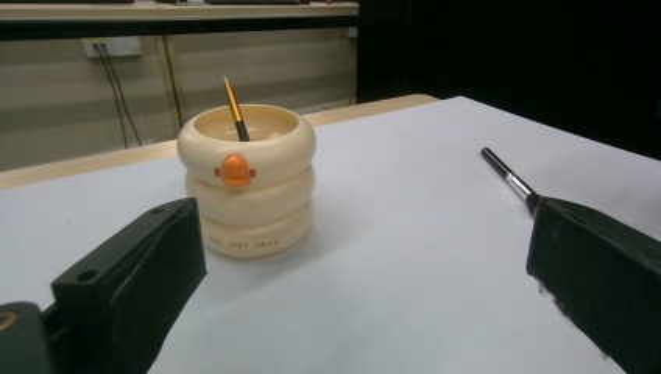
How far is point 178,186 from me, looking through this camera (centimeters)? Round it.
Approx. 36 centimeters
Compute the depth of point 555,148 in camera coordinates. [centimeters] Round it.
Approx. 48 centimeters
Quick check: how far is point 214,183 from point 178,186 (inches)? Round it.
Approx. 6 inches
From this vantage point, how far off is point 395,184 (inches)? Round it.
Approx. 15 inches
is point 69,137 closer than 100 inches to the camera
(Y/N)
Y
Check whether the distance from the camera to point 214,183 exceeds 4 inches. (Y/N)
Y
